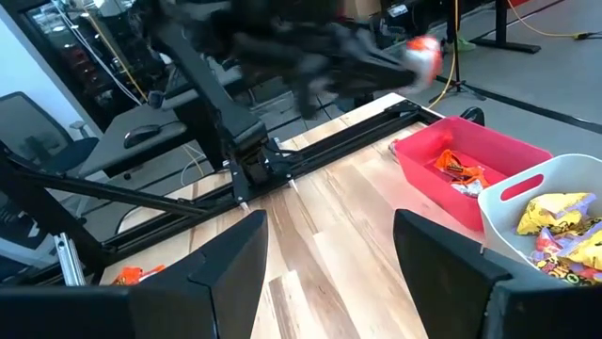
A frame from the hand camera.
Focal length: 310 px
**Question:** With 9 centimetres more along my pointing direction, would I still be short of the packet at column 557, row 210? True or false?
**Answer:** true

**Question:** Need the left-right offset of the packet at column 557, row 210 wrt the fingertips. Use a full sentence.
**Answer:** To line the gripper up with the packet at column 557, row 210, it needs to move 0.270 metres to the right.

